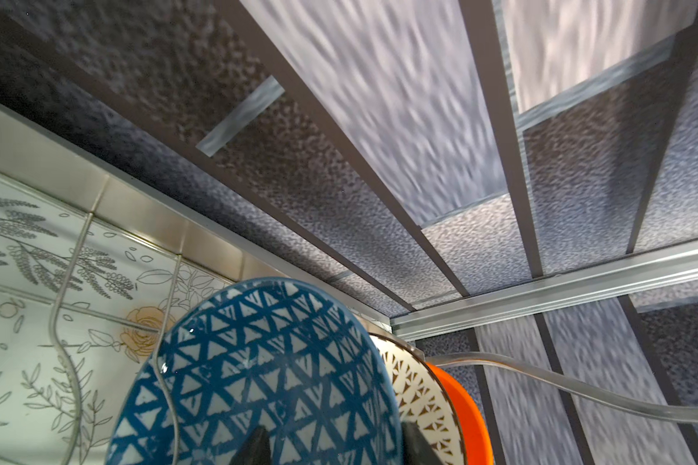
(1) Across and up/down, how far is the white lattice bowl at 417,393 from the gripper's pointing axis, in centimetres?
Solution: right 4.9 cm, then down 5.0 cm
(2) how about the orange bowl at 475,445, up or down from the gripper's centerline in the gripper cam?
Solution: down
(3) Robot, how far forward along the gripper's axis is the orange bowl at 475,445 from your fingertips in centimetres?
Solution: 6.5 cm
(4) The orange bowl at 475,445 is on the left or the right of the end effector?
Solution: right
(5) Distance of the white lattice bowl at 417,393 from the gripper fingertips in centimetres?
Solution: 9.4 cm
